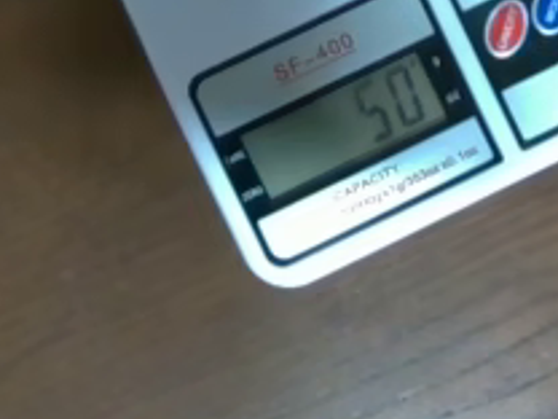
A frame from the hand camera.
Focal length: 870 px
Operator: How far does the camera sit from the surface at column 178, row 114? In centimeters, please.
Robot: The depth of the surface at column 178, row 114 is 23.0 centimeters.
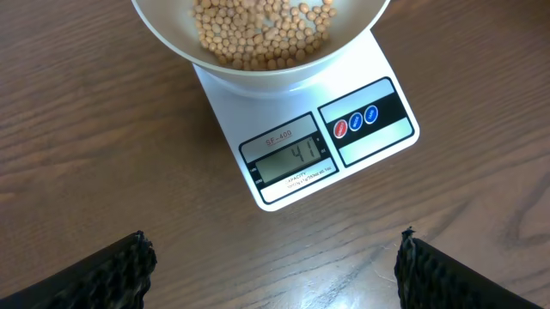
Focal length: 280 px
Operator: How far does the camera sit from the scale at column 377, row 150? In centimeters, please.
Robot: The depth of the scale at column 377, row 150 is 23.4 centimeters.
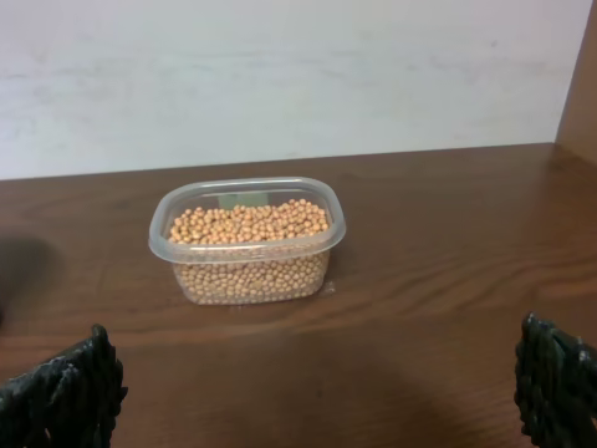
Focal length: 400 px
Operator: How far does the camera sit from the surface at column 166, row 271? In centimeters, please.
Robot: The depth of the surface at column 166, row 271 is 39.4 centimeters.
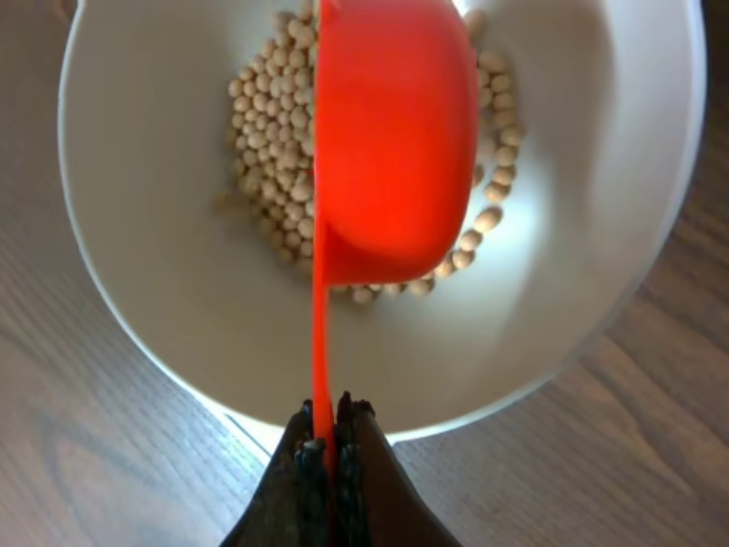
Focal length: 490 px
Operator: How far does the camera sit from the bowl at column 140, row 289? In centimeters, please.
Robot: The depth of the bowl at column 140, row 289 is 15.2 centimeters.
